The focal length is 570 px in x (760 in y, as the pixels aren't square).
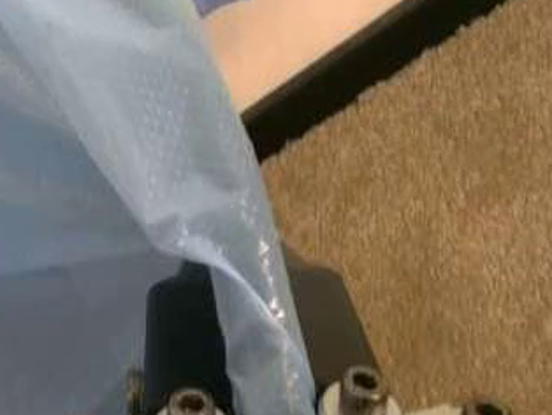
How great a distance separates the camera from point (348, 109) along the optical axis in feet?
1.767

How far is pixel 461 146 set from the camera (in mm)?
486

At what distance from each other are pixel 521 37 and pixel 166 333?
0.470 meters

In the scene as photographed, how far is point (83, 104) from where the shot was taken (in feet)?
0.312

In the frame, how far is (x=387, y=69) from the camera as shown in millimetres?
529

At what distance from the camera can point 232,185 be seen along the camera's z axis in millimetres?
99

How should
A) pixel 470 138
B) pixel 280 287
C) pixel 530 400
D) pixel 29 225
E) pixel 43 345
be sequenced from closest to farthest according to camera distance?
pixel 280 287 < pixel 29 225 < pixel 43 345 < pixel 530 400 < pixel 470 138

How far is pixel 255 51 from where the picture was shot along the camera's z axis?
1.589 ft

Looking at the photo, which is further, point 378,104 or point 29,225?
point 378,104

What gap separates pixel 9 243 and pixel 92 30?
0.053 m

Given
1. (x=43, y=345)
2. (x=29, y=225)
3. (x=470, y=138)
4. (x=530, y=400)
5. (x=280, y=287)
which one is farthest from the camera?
(x=470, y=138)

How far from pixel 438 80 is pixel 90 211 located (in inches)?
17.23

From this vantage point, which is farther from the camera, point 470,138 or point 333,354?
point 470,138

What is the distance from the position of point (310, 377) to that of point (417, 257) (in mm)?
378

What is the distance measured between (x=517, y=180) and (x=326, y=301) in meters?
0.382

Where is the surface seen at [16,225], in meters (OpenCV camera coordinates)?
(-0.060, 0.003, 0.125)

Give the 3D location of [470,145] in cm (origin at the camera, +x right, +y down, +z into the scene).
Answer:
(14.9, -3.5, 48.4)

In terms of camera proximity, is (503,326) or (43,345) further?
(503,326)

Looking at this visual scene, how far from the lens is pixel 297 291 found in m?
0.116

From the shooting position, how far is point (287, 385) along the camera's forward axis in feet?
0.303

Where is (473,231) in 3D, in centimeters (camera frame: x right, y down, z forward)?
(14.3, 1.4, 45.3)

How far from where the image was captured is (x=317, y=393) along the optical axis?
98 mm
